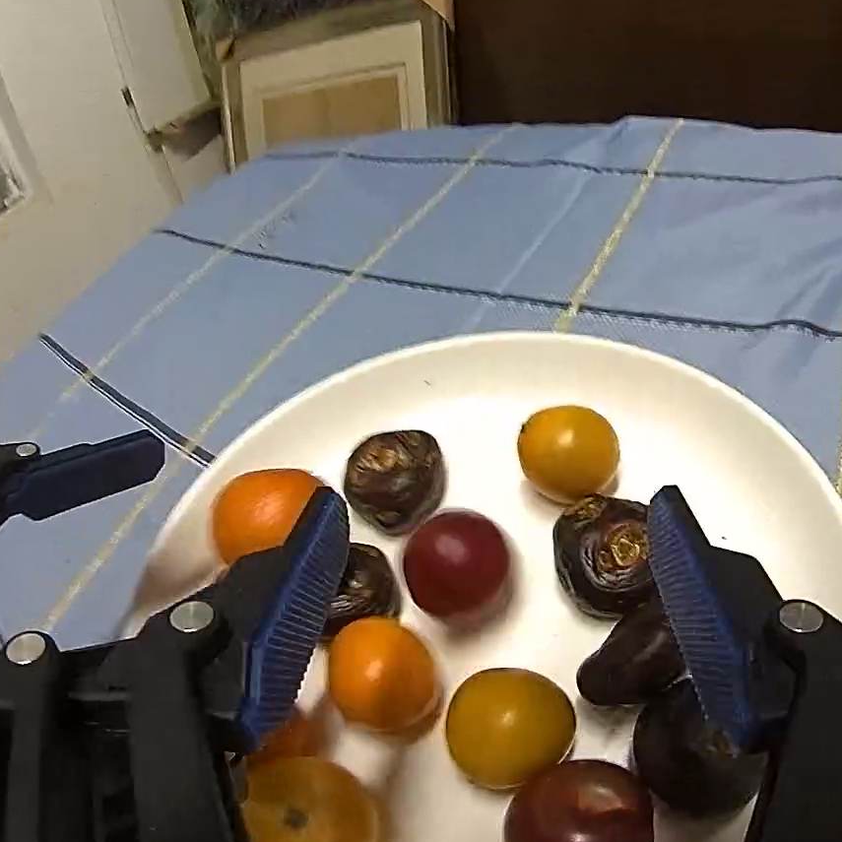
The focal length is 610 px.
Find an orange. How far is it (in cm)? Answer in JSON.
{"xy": [378, 666], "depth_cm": 15.7}
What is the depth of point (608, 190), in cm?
42.8
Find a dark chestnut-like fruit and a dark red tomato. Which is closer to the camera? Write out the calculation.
Dark chestnut-like fruit: at (395, 480), depth: about 22.5 cm
Dark red tomato: at (581, 826), depth: about 10.9 cm
Depths: 10.9 < 22.5
Closer: dark red tomato
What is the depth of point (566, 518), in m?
0.20
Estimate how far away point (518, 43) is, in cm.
102.2
